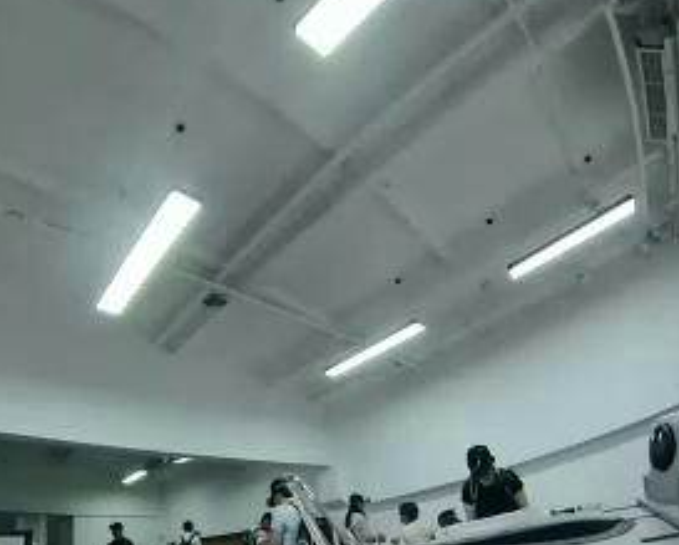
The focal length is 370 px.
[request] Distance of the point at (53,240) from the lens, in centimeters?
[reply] Around 263.3 centimeters.
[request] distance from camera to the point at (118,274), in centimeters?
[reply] Around 218.1 centimeters.
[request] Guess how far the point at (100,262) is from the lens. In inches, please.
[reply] Around 116.8 inches.
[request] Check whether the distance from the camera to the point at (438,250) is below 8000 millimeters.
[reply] Yes.
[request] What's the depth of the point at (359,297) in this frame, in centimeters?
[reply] Around 425.6 centimeters.
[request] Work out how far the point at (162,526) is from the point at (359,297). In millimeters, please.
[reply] Around 4282 millimeters.
